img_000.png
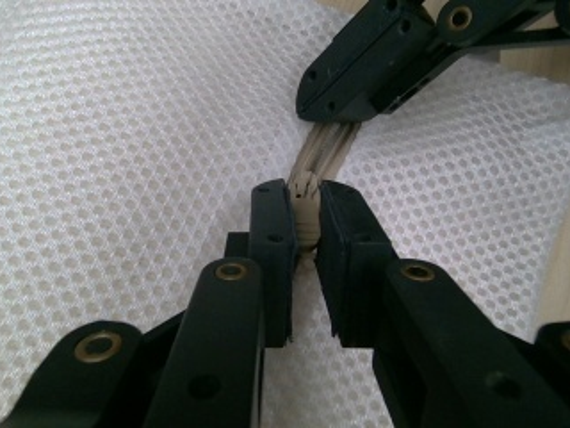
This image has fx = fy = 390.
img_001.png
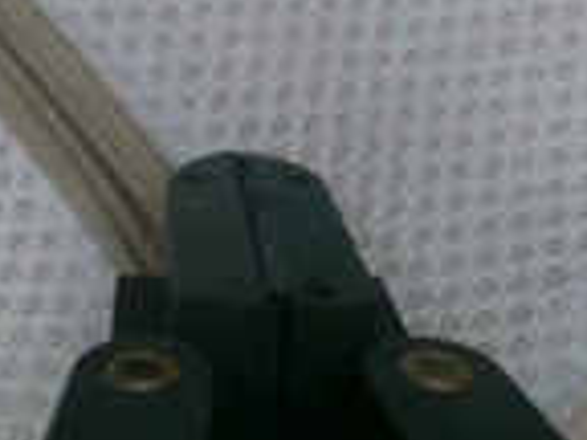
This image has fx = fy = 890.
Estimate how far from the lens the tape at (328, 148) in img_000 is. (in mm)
125 mm
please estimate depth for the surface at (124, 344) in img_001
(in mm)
72 mm
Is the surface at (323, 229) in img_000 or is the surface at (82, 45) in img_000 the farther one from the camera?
the surface at (82, 45) in img_000
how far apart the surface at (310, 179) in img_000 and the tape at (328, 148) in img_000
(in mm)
23 mm
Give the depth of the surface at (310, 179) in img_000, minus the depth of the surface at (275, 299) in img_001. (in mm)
31 mm
